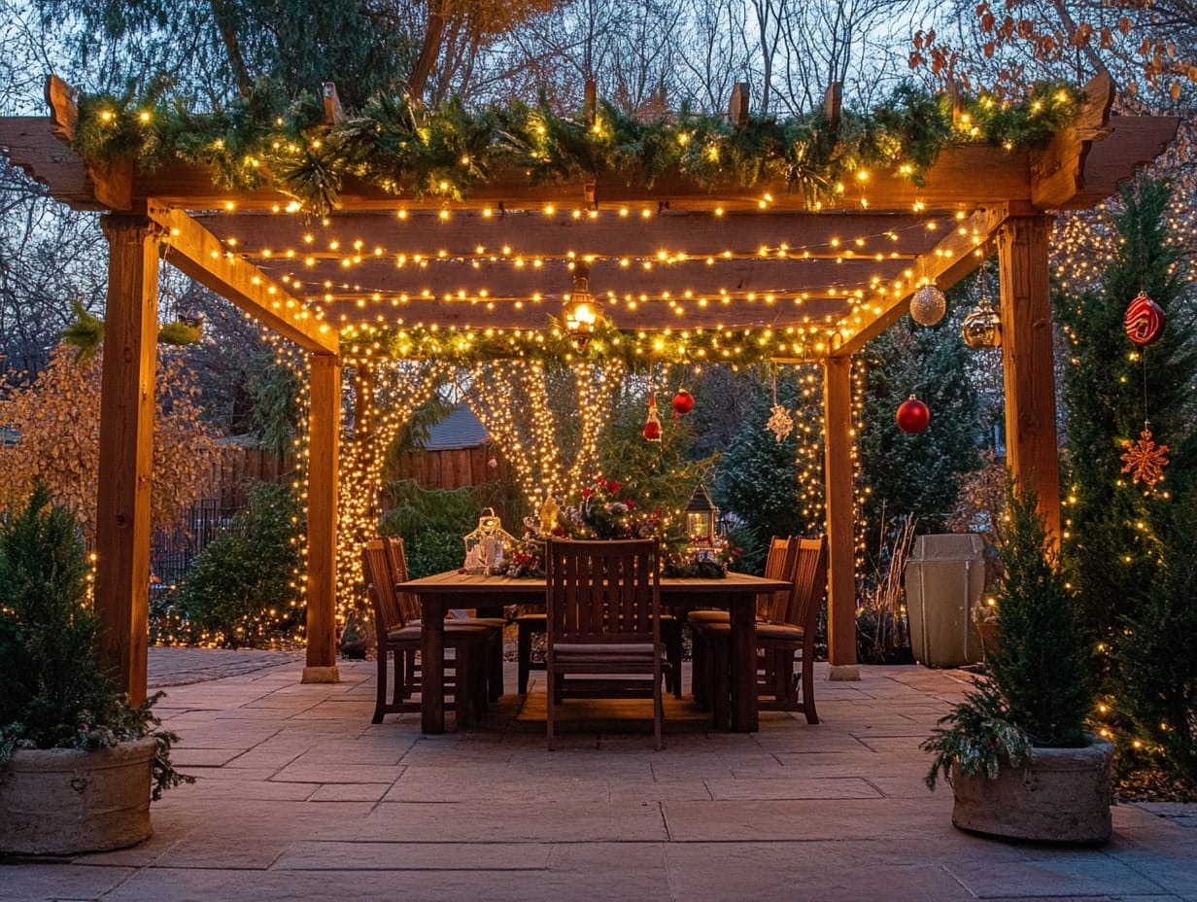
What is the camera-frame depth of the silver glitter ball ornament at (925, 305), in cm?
518.8
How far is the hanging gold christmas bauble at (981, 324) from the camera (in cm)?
500.4
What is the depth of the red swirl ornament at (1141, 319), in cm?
442.2
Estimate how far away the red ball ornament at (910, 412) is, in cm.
623.4
